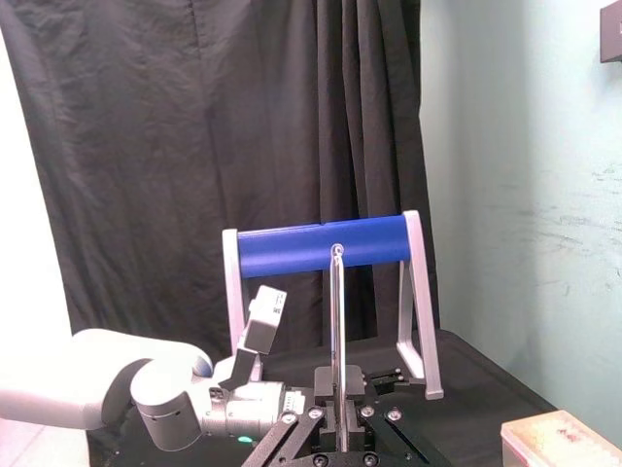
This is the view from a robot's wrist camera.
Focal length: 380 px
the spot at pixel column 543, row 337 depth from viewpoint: 92 cm
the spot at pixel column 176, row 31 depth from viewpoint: 121 cm
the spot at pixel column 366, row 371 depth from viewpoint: 67 cm
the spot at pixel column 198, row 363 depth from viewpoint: 41 cm
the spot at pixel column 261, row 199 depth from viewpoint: 125 cm
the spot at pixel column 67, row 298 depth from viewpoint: 142 cm
